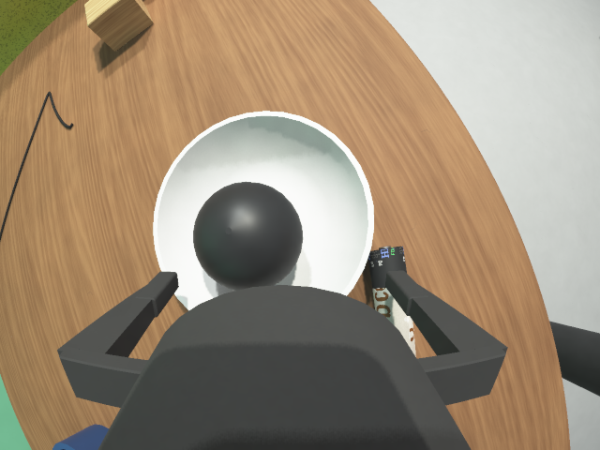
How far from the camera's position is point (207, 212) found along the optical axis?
0.137m

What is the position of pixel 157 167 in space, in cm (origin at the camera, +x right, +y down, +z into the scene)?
(-10.6, -4.3, 21.1)

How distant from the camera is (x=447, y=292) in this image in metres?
0.173

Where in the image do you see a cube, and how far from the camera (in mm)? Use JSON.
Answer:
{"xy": [117, 20], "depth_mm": 207}

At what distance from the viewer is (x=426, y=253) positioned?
0.178 metres

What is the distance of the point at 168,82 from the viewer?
0.724 feet

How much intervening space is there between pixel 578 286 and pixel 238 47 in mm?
1215

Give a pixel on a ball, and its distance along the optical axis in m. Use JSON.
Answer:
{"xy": [247, 236], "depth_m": 0.130}

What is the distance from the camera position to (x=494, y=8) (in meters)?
0.924

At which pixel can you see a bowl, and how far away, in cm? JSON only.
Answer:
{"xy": [282, 166], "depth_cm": 19.0}

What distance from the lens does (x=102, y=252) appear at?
0.686ft

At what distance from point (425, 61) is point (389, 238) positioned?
1.031m

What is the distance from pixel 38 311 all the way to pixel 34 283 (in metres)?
0.028

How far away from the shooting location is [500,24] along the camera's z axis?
91.2 cm

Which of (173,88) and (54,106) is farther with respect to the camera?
(54,106)

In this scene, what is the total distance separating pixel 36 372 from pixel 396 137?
39.1cm

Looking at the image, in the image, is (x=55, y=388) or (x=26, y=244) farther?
(x=26, y=244)

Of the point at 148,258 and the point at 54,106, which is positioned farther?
the point at 54,106

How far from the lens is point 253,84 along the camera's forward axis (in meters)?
0.209

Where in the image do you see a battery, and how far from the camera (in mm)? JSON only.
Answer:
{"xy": [382, 296], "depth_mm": 161}

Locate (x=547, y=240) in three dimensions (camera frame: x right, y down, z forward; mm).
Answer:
(827, 51, 800)
